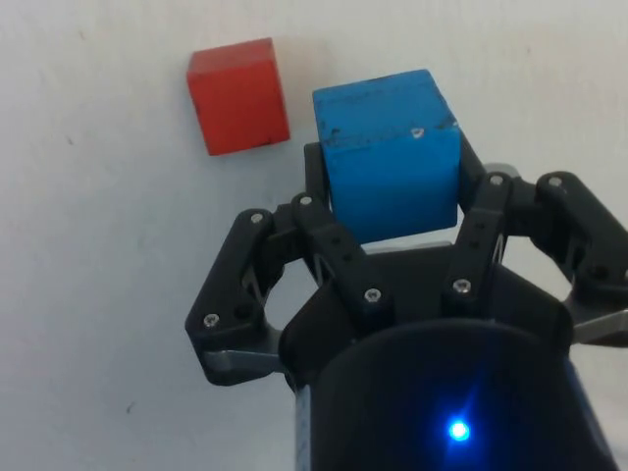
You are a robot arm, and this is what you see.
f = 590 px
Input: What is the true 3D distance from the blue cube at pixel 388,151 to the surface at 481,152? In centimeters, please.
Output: 24.0
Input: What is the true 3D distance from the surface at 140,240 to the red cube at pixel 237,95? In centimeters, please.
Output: 15.6
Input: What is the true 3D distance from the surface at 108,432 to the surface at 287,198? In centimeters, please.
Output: 28.2
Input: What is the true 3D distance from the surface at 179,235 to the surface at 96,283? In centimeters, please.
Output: 7.6
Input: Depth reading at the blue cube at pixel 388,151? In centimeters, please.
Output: 20.0
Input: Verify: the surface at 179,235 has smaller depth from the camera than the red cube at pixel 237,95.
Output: no
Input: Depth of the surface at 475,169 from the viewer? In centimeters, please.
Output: 19.6
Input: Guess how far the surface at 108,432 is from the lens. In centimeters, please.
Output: 53.7
